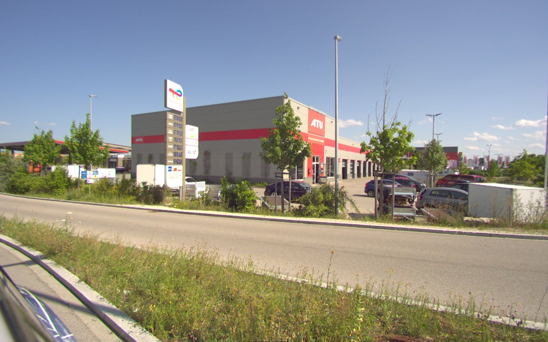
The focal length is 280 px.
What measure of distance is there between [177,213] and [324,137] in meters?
29.7

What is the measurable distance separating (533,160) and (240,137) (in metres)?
39.0

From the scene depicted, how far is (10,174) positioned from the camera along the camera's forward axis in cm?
2527

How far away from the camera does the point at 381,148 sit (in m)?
10.5

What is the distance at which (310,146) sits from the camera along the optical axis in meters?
12.4

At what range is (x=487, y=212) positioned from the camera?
41.5 ft

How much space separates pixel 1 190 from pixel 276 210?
2536 centimetres

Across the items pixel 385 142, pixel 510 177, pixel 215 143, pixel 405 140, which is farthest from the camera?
pixel 510 177

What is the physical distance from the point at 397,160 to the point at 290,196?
471 centimetres

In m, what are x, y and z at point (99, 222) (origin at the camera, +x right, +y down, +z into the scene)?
(-5.68, 1.71, 9.49)

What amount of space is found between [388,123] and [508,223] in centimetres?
488

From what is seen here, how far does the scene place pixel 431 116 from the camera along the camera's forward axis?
2963 cm

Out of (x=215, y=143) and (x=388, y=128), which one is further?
(x=215, y=143)

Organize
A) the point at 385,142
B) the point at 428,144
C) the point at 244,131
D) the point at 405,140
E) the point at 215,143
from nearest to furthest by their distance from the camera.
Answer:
1. the point at 405,140
2. the point at 385,142
3. the point at 428,144
4. the point at 244,131
5. the point at 215,143

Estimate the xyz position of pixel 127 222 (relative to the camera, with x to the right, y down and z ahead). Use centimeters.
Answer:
(-472, 170, 947)

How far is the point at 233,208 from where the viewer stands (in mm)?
13933

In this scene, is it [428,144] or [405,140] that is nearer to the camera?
[405,140]

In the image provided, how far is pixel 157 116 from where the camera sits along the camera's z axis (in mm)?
38170

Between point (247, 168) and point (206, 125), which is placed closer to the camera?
point (247, 168)

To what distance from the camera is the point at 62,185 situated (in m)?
20.0

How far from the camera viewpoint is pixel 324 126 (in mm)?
37889

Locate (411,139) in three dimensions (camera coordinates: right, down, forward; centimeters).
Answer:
(523, -109, 1053)

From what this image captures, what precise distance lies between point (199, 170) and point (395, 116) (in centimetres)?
2721
